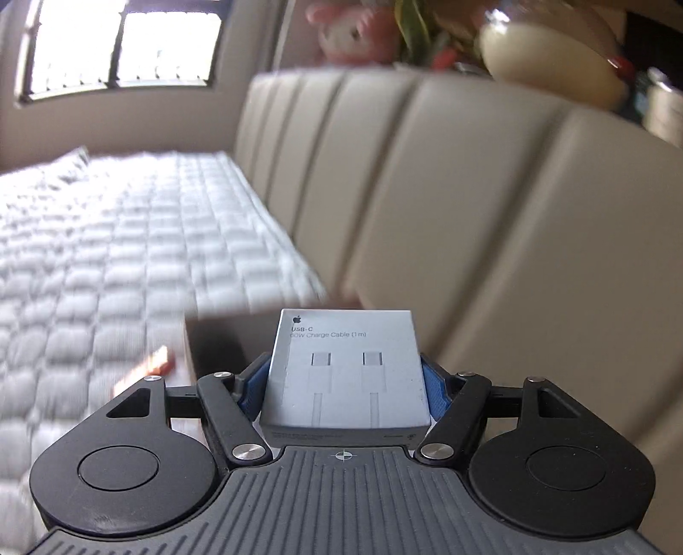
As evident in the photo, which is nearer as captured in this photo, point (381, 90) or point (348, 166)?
point (381, 90)

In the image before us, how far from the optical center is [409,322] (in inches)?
5.52

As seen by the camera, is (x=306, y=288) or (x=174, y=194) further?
(x=174, y=194)

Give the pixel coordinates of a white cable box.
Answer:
(347,372)

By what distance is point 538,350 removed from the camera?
20.3cm

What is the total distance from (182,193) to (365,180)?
532mm

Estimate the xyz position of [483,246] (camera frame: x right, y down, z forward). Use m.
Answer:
(0.121, -0.029, 0.250)

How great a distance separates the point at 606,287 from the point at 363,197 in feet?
1.002

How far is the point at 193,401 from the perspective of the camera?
0.082 metres

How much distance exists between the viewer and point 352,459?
0.193 feet

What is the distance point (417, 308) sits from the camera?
0.321 meters

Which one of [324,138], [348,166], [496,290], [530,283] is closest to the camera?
[530,283]

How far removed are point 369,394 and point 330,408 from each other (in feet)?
0.051

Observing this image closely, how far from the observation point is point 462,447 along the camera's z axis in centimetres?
6.0

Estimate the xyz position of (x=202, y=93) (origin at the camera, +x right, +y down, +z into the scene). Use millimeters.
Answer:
(-839, -1141, 1551)

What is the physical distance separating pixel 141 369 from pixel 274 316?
0.155 meters

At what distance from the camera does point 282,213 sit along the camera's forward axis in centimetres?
64.0

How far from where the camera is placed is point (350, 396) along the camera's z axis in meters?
0.112
